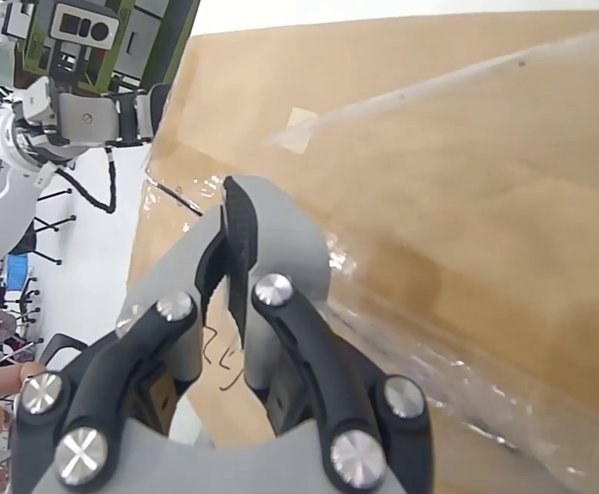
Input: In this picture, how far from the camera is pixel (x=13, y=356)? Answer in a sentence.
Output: The range from the camera to pixel (x=13, y=356) is 3155 millimetres.
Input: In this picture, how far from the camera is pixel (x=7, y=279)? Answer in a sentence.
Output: The range from the camera to pixel (x=7, y=279) is 3378 millimetres.
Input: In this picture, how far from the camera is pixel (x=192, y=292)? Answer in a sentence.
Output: The range from the camera to pixel (x=192, y=292) is 90 millimetres.
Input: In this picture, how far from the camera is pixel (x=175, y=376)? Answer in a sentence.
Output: The range from the camera to pixel (x=175, y=376) is 84 millimetres.
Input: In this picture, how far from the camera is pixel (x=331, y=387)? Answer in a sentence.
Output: The range from the camera to pixel (x=331, y=387) is 69 millimetres.
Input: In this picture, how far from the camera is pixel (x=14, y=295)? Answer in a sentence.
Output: The range from the camera to pixel (x=14, y=295) is 3408 millimetres.
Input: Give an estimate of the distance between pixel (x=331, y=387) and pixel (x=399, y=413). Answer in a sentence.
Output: Measured point to point, pixel (x=331, y=387) and pixel (x=399, y=413) are 13 millimetres apart.
